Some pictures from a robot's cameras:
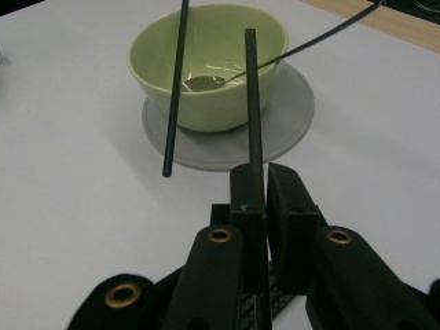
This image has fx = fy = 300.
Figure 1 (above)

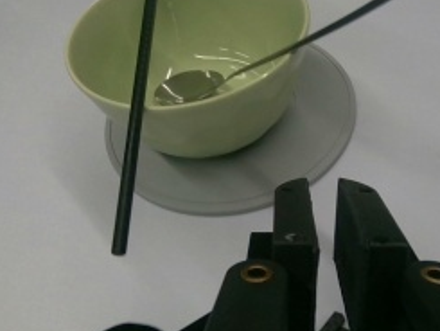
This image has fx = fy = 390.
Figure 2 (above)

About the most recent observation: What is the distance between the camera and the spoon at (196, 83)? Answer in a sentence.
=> The camera is separated from the spoon at (196, 83) by 0.250 metres.
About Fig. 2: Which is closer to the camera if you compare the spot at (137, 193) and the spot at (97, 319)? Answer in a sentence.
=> In the comparison between the spot at (137, 193) and the spot at (97, 319), the closer to the camera is the spot at (97, 319).
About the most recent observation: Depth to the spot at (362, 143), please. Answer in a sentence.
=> The z-distance from the camera to the spot at (362, 143) is 0.224 metres.
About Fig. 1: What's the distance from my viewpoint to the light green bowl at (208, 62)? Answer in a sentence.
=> Judging by eye, the light green bowl at (208, 62) is 0.285 metres from the camera.
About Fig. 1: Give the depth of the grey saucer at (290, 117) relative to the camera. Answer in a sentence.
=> The range from the camera to the grey saucer at (290, 117) is 0.262 metres.
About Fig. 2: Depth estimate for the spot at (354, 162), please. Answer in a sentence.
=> The spot at (354, 162) has a depth from the camera of 0.217 metres.
